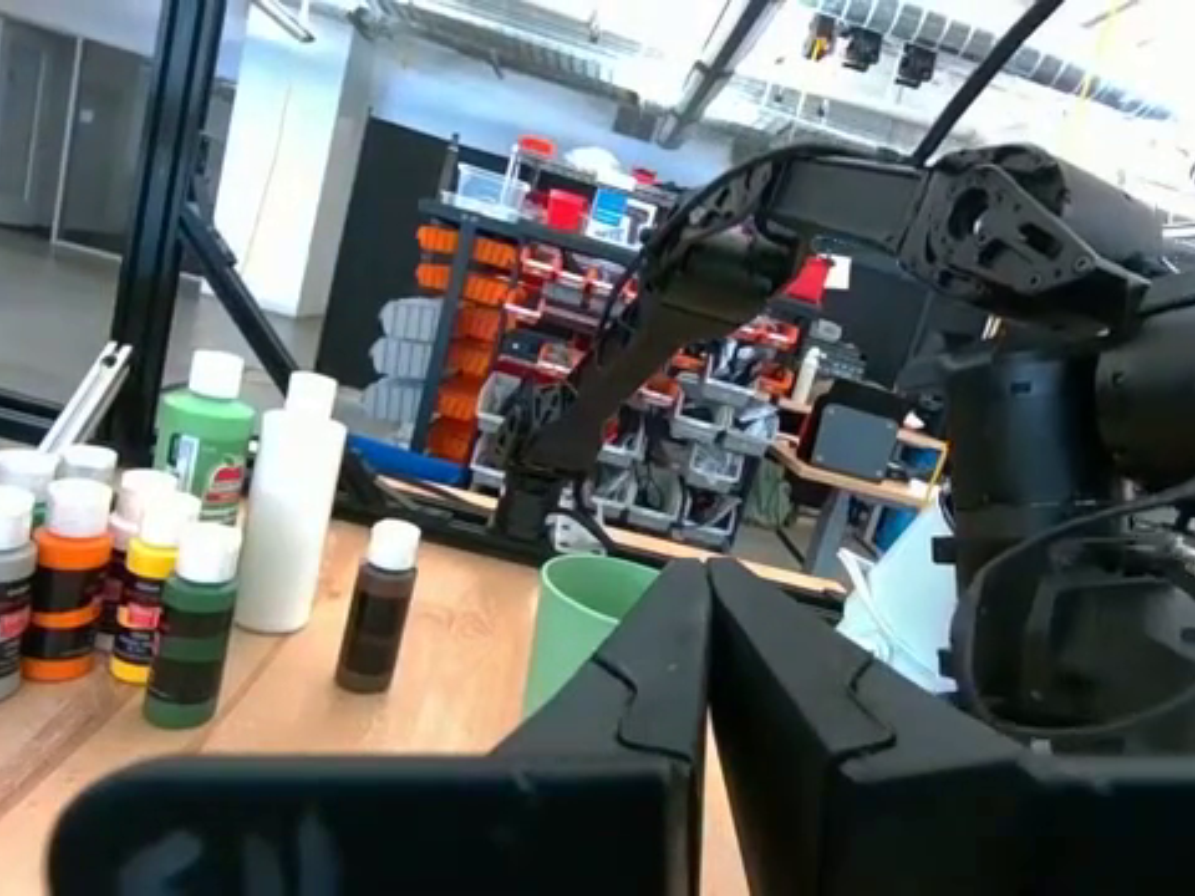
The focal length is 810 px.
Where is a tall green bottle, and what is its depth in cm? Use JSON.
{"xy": [205, 414], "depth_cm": 46.3}
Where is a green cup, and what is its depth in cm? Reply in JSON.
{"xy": [576, 618], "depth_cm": 36.8}
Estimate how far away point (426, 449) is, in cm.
259.2
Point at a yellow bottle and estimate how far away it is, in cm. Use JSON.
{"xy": [173, 511], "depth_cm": 41.4}
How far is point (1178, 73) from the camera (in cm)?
351.8
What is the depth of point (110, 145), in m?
4.604
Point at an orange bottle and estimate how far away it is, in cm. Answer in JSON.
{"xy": [73, 536], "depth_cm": 39.5}
